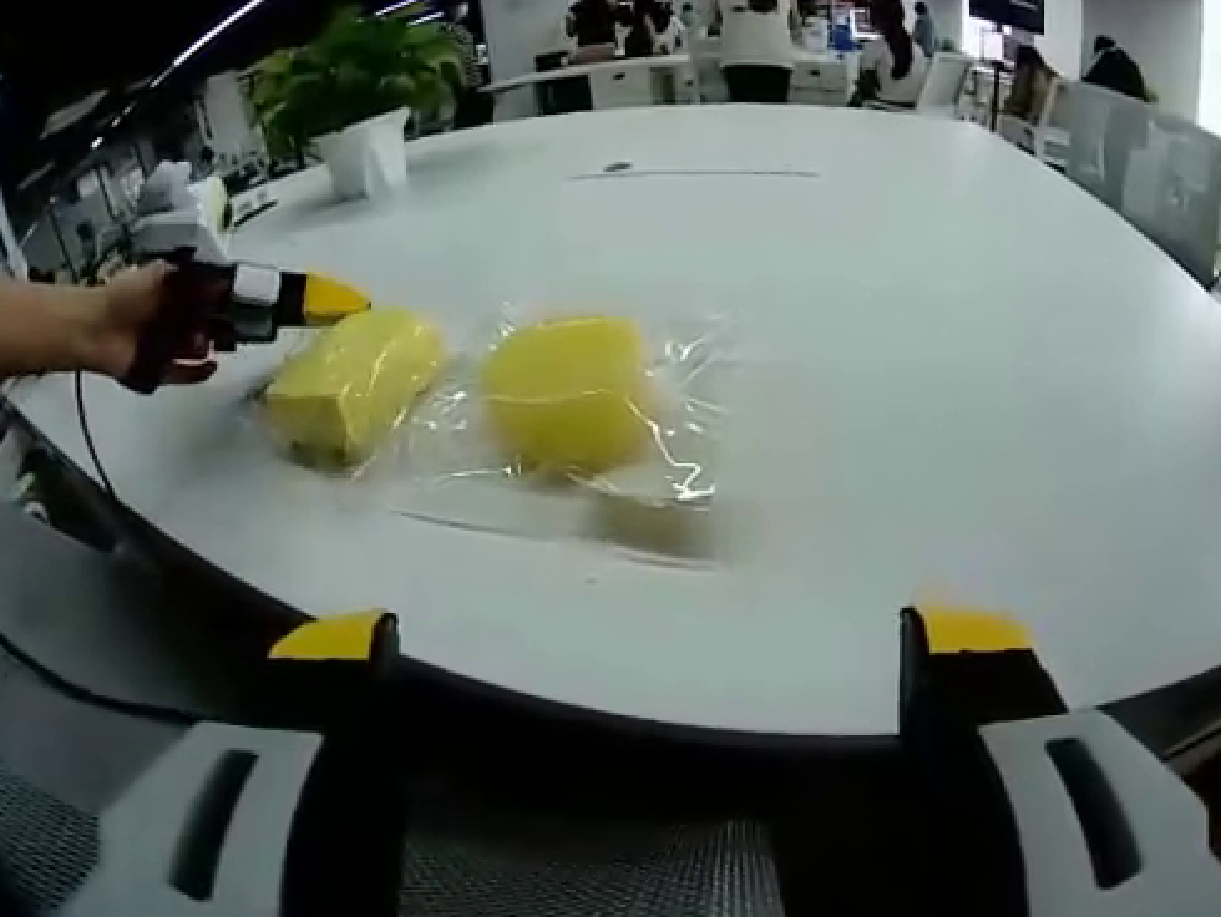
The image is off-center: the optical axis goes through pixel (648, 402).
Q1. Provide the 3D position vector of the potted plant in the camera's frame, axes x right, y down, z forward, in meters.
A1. (-0.477, -0.445, 0.609)

